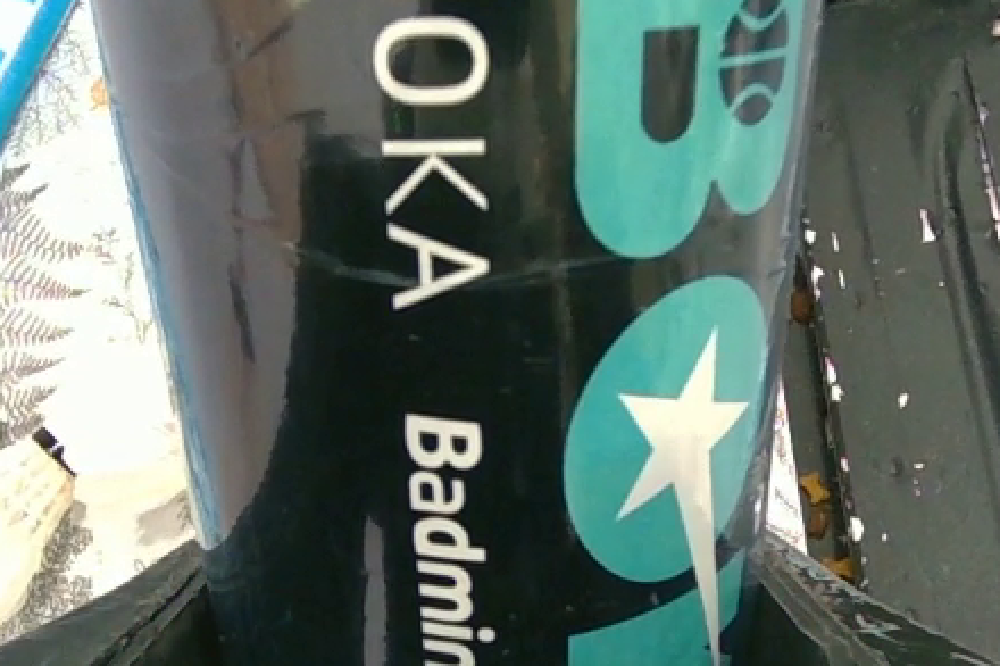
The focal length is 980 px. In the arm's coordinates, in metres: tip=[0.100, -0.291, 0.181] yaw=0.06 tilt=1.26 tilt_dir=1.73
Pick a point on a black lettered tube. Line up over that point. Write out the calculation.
Black lettered tube: at (460, 64)
Where the gripper would land: (502, 540)
Gap right in the image ≈ 0.027 m (measured in the arm's xy plane; from this camera angle, the point appears left of the landing spot)
Gap up in the image ≈ 0.006 m
Image right, in the arm's axes = (cos(yaw), sin(yaw)) = (cos(0.06), sin(0.06)) = (0.998, 0.060)
Image up, in the arm's axes = (-sin(yaw), cos(yaw)) = (-0.060, 0.998)
Move = gap right * image right + gap up * image up = 0.027 * (0.998, 0.060) + 0.006 * (-0.060, 0.998) = (0.027, 0.008) m
New position = tip + move = (0.100, -0.291) + (0.027, 0.008) = (0.127, -0.283) m
Distance to move = sqrt(0.027^2 + 0.008^2) = 0.028 m
Lined up to begin with (within 0.02 m)? 0.028 >= 0.02, so no
